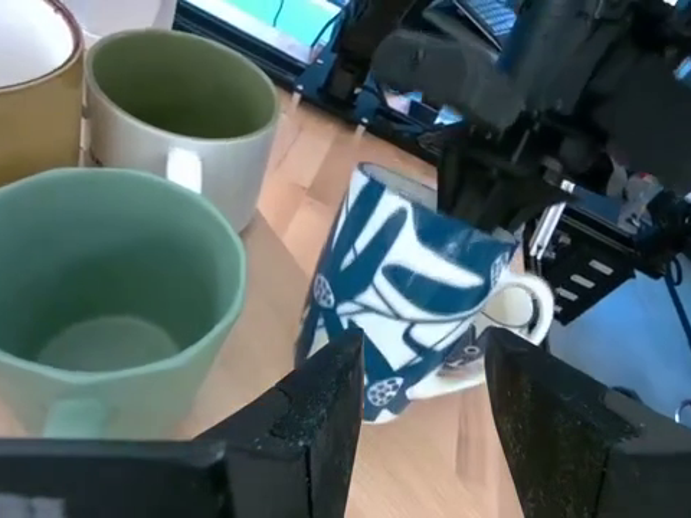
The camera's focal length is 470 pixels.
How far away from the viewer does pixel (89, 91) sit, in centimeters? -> 21.9 cm
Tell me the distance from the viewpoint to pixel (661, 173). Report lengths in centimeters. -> 18.9 cm
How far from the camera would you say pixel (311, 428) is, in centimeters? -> 6.2 cm
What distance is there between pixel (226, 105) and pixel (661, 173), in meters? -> 0.246 m
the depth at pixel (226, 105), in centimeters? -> 30.2 cm
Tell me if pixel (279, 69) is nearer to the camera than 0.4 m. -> No
